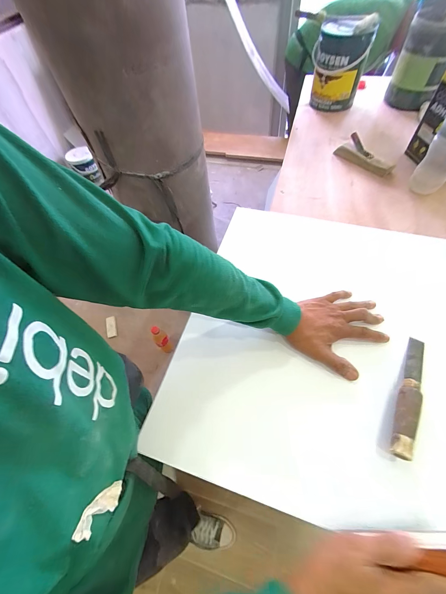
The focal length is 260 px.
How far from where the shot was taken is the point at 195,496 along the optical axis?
1104 mm

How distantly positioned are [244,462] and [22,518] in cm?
27.3

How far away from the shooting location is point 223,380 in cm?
44.5

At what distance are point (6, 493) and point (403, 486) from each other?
45.7 cm

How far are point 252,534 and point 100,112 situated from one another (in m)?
1.491

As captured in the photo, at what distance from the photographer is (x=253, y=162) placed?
172.6cm

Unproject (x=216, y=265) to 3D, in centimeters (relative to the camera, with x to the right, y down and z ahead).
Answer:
(-0.9, -4.6, 36.8)

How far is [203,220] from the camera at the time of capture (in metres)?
1.018

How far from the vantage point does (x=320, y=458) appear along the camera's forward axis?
37.5cm

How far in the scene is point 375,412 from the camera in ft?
1.332

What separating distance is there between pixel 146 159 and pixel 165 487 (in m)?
0.737

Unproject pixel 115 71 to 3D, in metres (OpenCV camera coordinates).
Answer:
(-0.218, -0.458, 0.517)

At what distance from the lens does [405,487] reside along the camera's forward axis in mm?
352

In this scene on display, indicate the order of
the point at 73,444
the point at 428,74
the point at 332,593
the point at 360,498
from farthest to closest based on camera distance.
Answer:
the point at 428,74, the point at 360,498, the point at 332,593, the point at 73,444

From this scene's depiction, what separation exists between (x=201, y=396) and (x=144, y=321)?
0.763m

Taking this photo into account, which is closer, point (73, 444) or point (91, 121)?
point (73, 444)

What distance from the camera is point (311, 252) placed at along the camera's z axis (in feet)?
2.191

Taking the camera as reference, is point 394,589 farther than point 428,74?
No

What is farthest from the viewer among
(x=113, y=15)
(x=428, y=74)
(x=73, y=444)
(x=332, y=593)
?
(x=428, y=74)

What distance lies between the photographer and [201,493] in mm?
1110

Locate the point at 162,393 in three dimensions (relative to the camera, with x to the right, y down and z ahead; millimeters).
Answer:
(-103, 165, 437)

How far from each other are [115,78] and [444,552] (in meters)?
0.908

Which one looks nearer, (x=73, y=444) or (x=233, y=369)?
(x=73, y=444)
